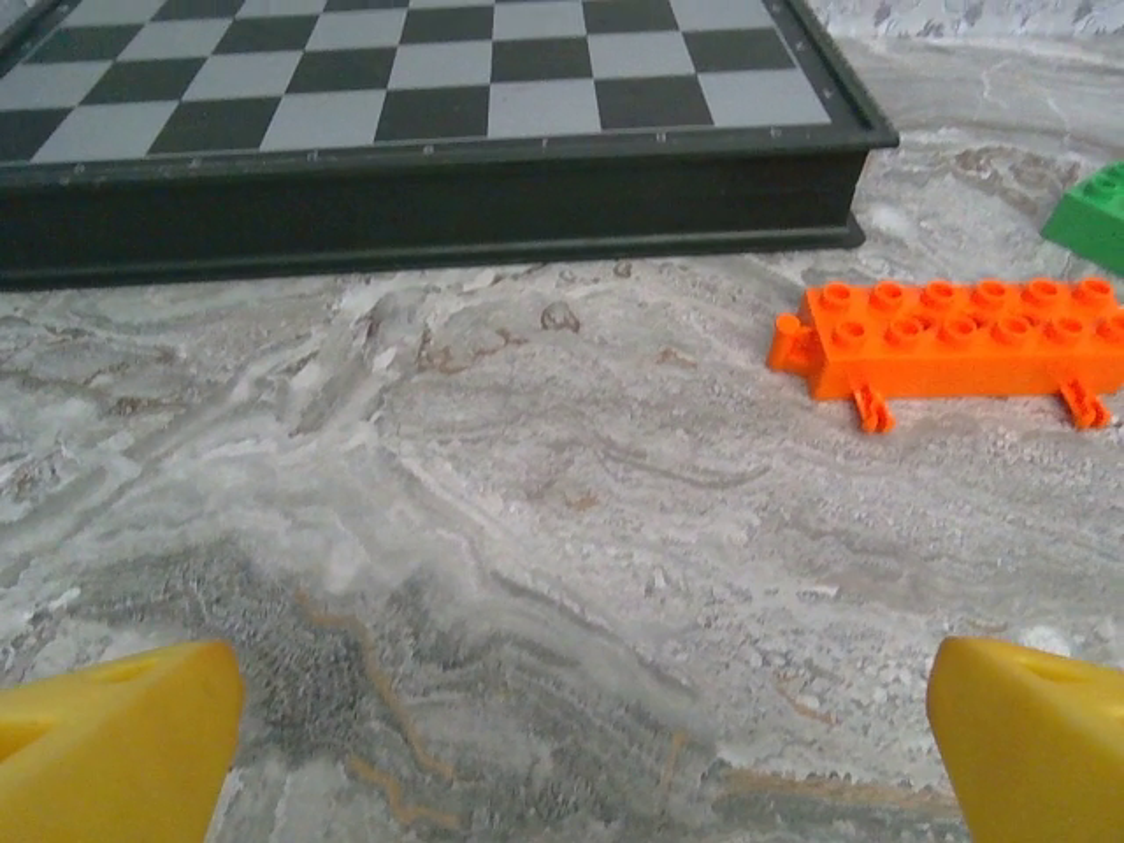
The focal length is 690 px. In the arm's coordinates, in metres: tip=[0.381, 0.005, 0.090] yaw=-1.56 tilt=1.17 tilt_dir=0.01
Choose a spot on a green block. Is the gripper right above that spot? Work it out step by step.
Green block: pixel (1086, 220)
Going straight down, the gripper lands at: (582, 807)
Gap right in the image ~ 0.186 m
Gap up in the image ~ 0.185 m
Image right, in the arm's axes = (cos(yaw), sin(yaw)) = (cos(-1.56), sin(-1.56)) = (0.011, -1.000)
Image up, in the arm's axes = (-sin(yaw), cos(yaw)) = (1.000, 0.011)
Move = gap right * image right + gap up * image up = 0.186 * (0.011, -1.000) + 0.185 * (1.000, 0.011) = (0.187, -0.184) m
New position = tip + move = (0.381, 0.005) + (0.187, -0.184) = (0.568, -0.179) m
Distance to move = sqrt(0.187**2 + (-0.184)**2) = 0.262 m
Lined up (within 0.02 m)? 0.262 >= 0.02, so no
